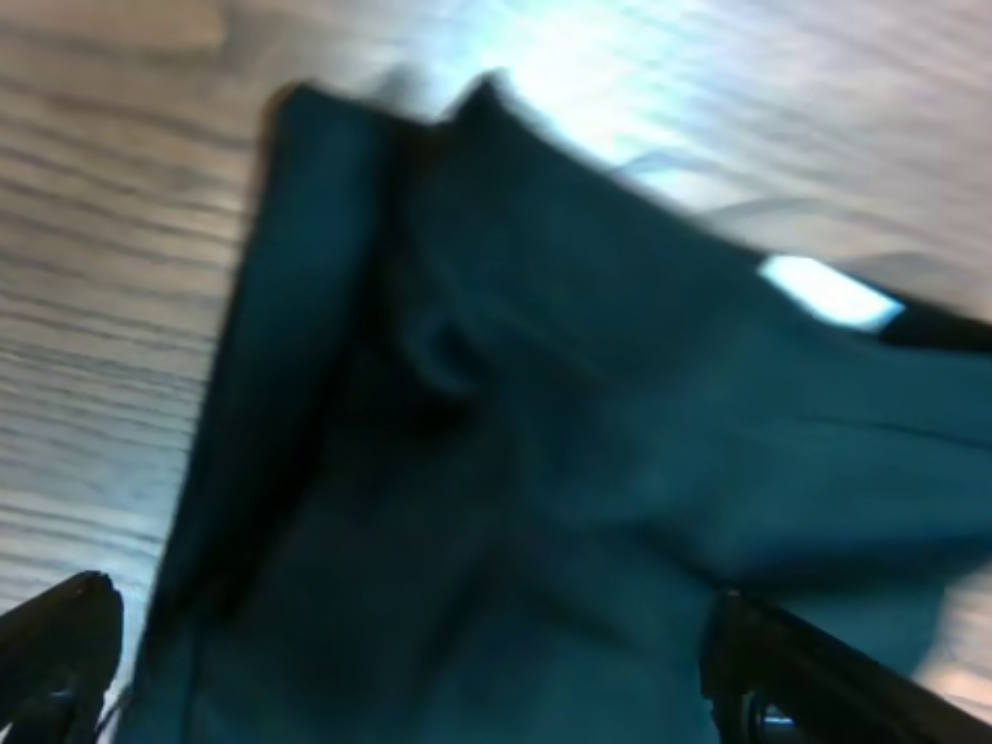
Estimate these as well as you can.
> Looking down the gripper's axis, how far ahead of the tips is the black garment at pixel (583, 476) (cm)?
approx. 8.2 cm
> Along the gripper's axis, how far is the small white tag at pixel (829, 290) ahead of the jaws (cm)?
approx. 9.7 cm
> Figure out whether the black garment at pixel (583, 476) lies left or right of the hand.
right
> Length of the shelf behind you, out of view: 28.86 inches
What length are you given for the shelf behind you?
28.86 inches
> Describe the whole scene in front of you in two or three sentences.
A dark teal piece of fabric lies rumpled on a surface with a wood-grain look, with a small white patch at its upper right edge. Light reflects off the surface near the top, and black gripper parts show at the two lower corners.
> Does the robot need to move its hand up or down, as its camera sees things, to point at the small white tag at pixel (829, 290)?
up
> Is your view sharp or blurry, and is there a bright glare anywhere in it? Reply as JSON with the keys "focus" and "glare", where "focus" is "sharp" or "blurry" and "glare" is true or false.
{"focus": "blurry", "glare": true}
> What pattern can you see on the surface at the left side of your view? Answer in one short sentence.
It has a wood-grain pattern of darker streaks.
